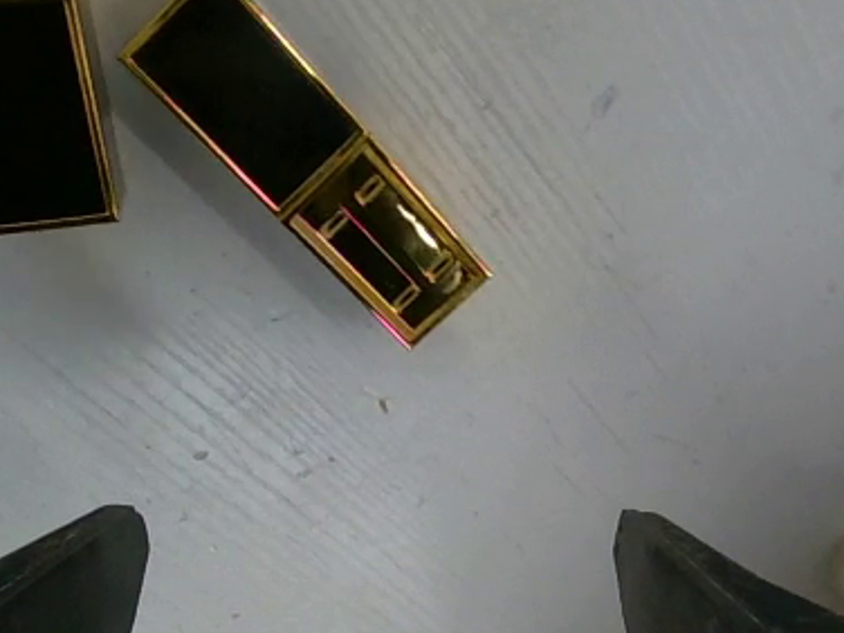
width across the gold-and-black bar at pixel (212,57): 0.021 m
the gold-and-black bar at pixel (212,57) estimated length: 0.073 m
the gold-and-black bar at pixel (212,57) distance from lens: 0.146 m
